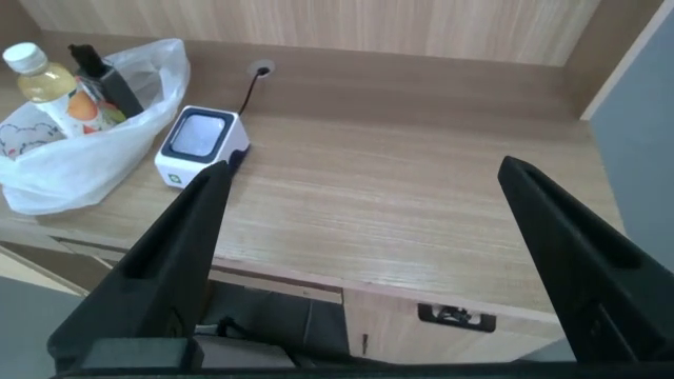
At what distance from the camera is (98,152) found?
47.9 centimetres

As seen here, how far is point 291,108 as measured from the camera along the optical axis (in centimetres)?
58.8

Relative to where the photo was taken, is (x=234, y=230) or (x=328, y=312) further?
(x=328, y=312)

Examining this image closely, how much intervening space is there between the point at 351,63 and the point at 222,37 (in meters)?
0.278

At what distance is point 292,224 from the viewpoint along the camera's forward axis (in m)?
0.451

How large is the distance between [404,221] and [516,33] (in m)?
0.402

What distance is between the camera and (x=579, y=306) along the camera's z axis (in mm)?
82

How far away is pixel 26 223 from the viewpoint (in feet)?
1.575

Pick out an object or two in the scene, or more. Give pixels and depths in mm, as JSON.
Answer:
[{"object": "yellow drink bottle", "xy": [47, 85], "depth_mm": 446}, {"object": "white barcode scanner", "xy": [200, 142], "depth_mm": 474}, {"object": "dark pump bottle", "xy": [105, 85], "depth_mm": 529}, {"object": "white plastic shopping bag", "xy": [63, 163], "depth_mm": 448}]

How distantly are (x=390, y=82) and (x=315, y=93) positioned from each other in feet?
0.447

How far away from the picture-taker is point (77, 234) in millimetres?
469

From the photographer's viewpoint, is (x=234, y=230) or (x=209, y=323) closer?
(x=234, y=230)

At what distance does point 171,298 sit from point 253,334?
105.3cm

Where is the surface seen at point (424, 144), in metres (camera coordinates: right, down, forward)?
(0.136, -0.066, 0.524)

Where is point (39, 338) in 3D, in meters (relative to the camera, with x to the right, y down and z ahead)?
(-0.924, 0.470, 1.061)

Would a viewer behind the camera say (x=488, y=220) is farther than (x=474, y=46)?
No

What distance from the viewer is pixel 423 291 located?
1.289 ft

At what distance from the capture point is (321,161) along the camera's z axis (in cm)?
51.3
